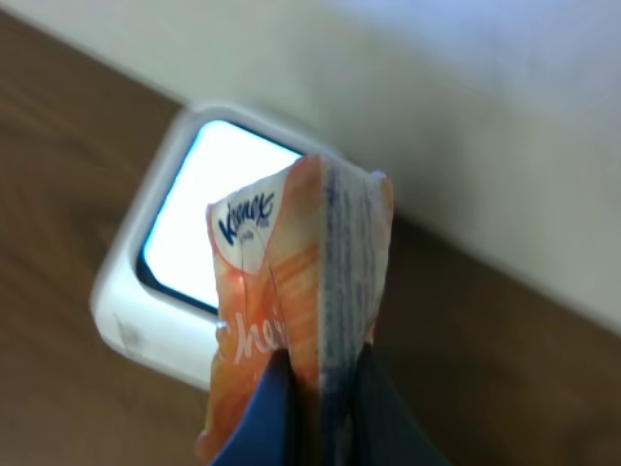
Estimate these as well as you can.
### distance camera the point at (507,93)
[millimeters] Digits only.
191

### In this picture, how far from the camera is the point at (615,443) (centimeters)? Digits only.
27.8

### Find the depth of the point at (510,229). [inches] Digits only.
10.4

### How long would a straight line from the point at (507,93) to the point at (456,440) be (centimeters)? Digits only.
19.9

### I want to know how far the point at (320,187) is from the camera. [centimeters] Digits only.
8.5

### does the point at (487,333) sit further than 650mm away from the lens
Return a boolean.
False

